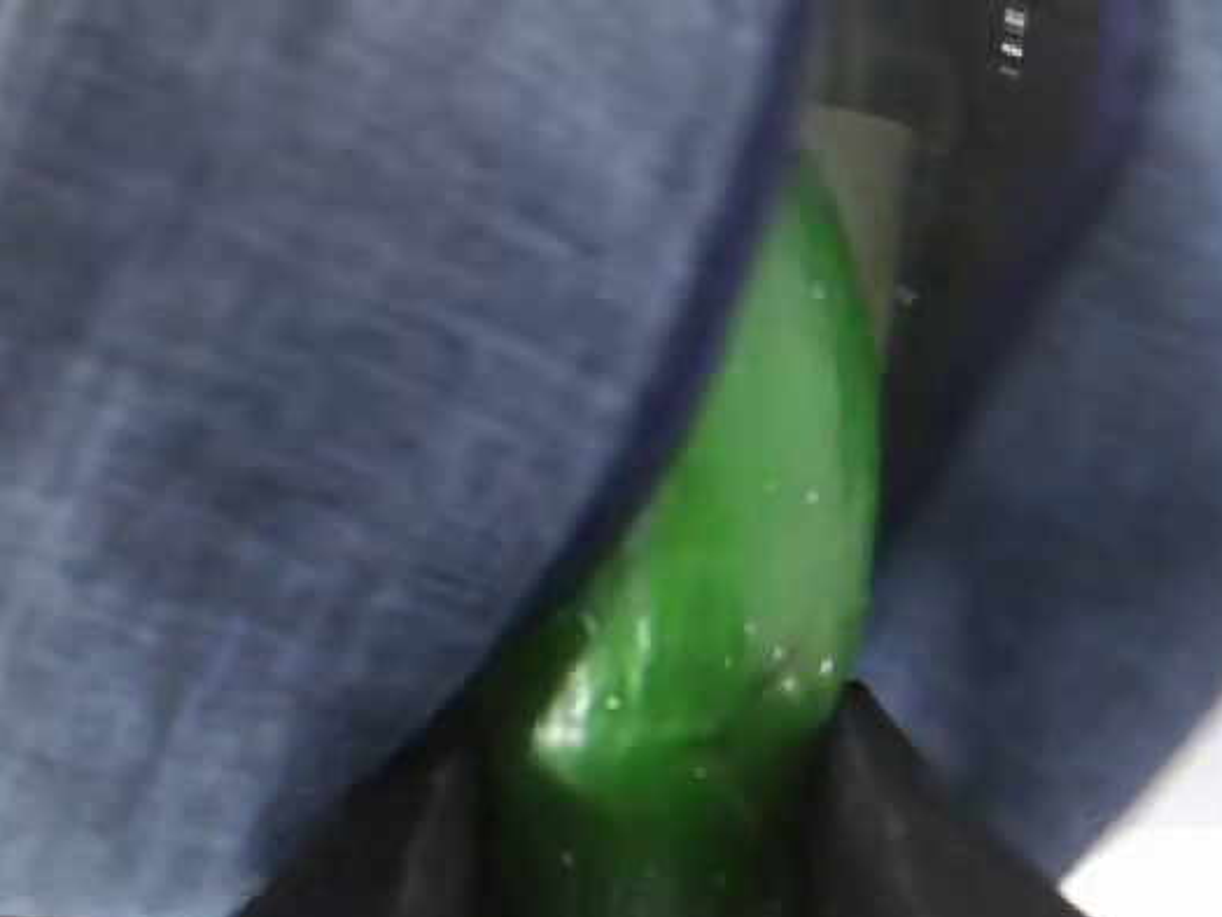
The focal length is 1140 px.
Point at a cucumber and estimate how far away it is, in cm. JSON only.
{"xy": [654, 722], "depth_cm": 8.9}
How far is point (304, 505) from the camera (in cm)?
8.6
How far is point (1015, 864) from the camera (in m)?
0.083
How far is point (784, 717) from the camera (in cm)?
9.4
